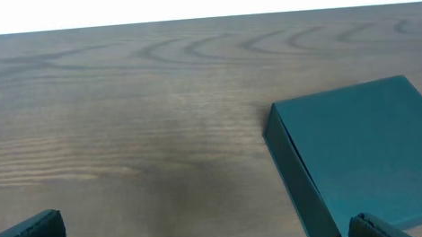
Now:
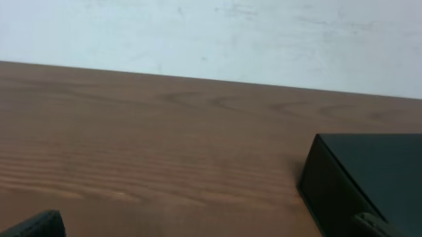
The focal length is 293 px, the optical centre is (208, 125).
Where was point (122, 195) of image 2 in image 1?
[126, 169]
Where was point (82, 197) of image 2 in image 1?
[96, 178]
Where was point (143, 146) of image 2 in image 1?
[132, 118]
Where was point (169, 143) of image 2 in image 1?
[153, 109]
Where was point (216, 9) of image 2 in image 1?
out of view
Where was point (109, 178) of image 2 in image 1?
[112, 155]
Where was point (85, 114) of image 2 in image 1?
[74, 91]
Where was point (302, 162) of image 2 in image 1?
[268, 107]
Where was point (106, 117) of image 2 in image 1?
[93, 90]
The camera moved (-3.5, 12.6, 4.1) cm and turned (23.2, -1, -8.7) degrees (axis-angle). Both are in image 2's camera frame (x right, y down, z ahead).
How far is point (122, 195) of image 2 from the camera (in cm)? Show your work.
Same point in image 1: (126, 169)
Lens distortion: small
Corrected for the turn = (126, 169) rotated by (-23.2, 1, 8.7) degrees = (103, 289)
Shift in y = 289 - 195 = 94 px
Pixels from centre = 289 - 125 = 164 px
Depth = (focal length * move down - pixels from centre * move ahead) / shift = (293 * 12.6 - 164 * 4.1) / 94 = (3691.8 - 672.4) / 94 = 3019.4 / 94 = 32.1 cm
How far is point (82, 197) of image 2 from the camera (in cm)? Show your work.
Same point in image 1: (96, 178)
Lens distortion: small
Corrected for the turn = (96, 178) rotated by (-23.2, 1, 8.7) degrees = (66, 295)
Shift in y = 295 - 197 = 98 px
Pixels from centre = 295 - 125 = 170 px
Depth = (focal length * move down - pixels from centre * move ahead) / shift = (293 * 12.6 - 170 * 4.1) / 98 = (3691.8 - 697) / 98 = 2994.8 / 98 = 30.6 cm
